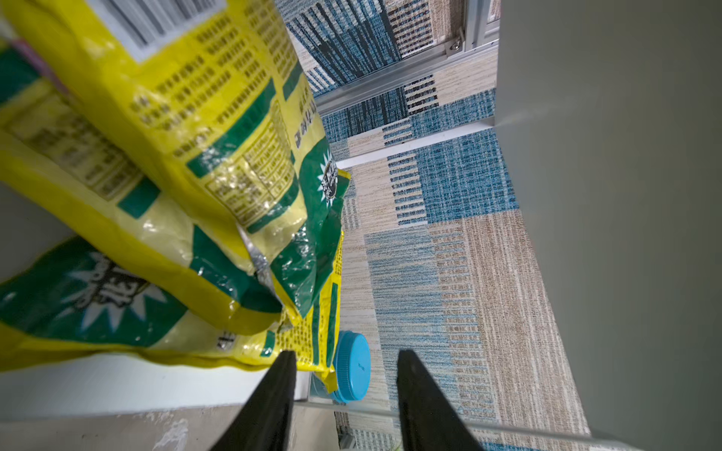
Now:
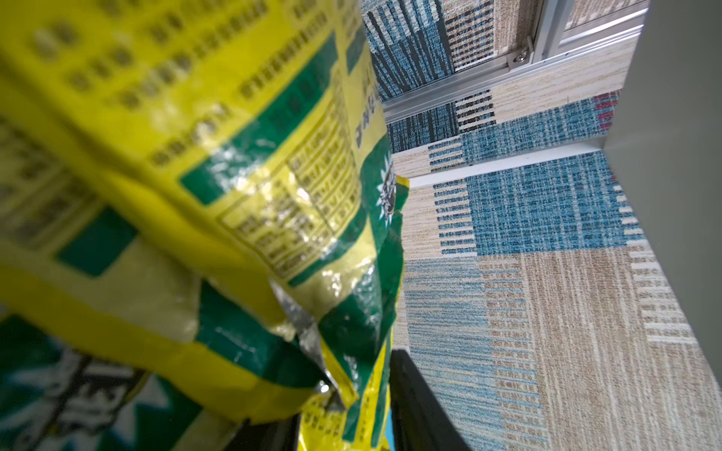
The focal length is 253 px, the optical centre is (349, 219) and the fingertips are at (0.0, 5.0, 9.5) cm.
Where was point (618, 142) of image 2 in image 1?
[497, 119]
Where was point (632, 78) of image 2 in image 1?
[499, 71]
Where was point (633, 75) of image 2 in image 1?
[499, 69]
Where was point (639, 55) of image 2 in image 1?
[500, 54]
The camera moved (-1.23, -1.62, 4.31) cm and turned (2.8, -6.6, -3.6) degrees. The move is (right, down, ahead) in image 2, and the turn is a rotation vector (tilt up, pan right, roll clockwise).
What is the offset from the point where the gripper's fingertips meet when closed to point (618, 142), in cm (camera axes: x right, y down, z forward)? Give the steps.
Same point in image 1: (497, 119)
Lens distortion: small
With the camera's turn undone = (497, 119) rotated by (-2.8, 6.6, 3.6) degrees = (542, 137)
Shift in x = 542 − 618 = -76 px
Pixels from centre = 542 − 349 = 193 px
Depth = (focal length × move right − pixels from centre × move ahead) ÷ shift = (253 × (-1.23) − 193 × 4.31) ÷ (-76) = (-311.19 − 831.83) ÷ (-76) = -1143.02 ÷ (-76) = 15.0 cm
Right of the camera ≈ 16.1 cm
Down from the camera ≈ -4.3 cm
Offset = (right, down, depth) − fingertips = (16.1, -4.3, 15.0) − (0.0, 5.0, 9.5) = (16.1, -9.3, 5.5) cm
Would closing now pinch that exact spot? no
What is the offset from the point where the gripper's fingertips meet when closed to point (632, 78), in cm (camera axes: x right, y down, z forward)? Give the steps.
Same point in image 1: (499, 71)
Lens distortion: small
With the camera's turn undone = (499, 71) rotated by (-2.8, 6.6, 3.6) degrees = (546, 87)
Shift in x = 546 − 632 = -86 px
Pixels from centre = 546 − 349 = 197 px
Depth = (focal length × move right − pixels from centre × move ahead) ÷ shift = (253 × (-1.23) − 197 × 4.31) ÷ (-86) = (-311.19 − 849.07) ÷ (-86) = -1160.26 ÷ (-86) = 13.5 cm
Right of the camera ≈ 15.2 cm
Down from the camera ≈ -7.0 cm
Offset = (right, down, depth) − fingertips = (15.2, -7.0, 13.5) − (0.0, 5.0, 9.5) = (15.2, -12.0, 4.0) cm
Would closing now pinch that exact spot? no
